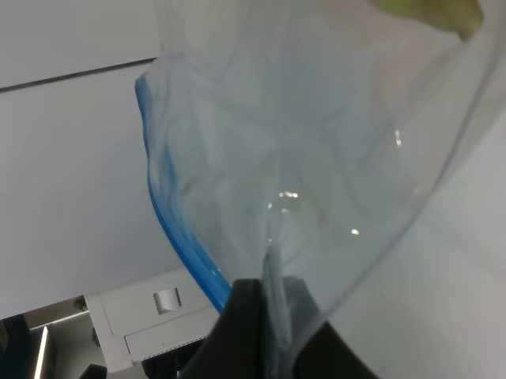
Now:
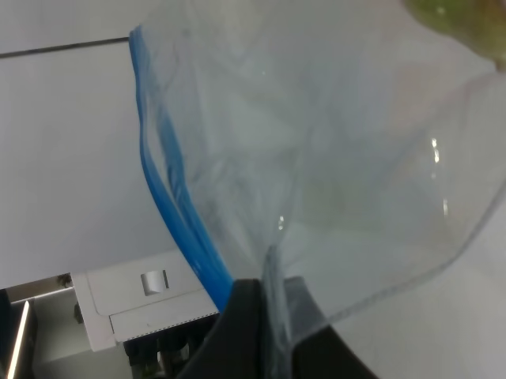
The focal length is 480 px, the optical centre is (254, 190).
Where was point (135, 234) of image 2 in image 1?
[143, 254]
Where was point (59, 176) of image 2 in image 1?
[66, 202]
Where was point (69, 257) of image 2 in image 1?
[80, 281]
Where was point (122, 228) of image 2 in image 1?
[130, 249]
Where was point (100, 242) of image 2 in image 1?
[109, 264]
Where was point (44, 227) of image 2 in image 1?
[54, 252]
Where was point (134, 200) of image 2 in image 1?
[140, 221]
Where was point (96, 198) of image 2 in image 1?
[103, 221]
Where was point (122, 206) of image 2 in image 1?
[129, 227]
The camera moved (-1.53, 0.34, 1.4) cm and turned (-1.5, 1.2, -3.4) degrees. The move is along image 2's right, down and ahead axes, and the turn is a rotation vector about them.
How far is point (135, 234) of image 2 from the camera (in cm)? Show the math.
In image 1: (143, 254)
Lens distortion: small
With the camera's turn undone = (143, 254) rotated by (1.5, -1.2, 3.4) degrees = (129, 235)
Disparity in x = 129 − 135 = -6 px, too small to triangulate
Depth ≈ 94.1 cm
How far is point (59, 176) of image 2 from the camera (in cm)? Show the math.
In image 1: (66, 202)
Lens distortion: small
With the camera's turn undone = (66, 202) rotated by (1.5, -1.2, 3.4) degrees = (54, 178)
Disparity in x = 54 − 59 = -5 px, too small to triangulate
Depth ≈ 83.8 cm
